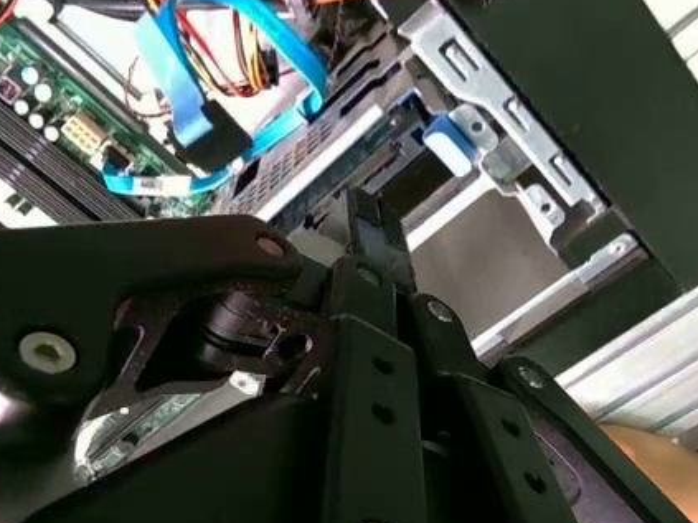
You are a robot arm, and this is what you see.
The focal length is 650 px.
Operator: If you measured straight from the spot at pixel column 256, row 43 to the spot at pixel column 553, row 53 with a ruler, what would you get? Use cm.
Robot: 12.7 cm
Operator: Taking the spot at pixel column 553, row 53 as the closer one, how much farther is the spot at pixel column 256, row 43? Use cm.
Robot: 8.6 cm
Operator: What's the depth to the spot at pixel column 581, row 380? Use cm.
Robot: 45.1 cm
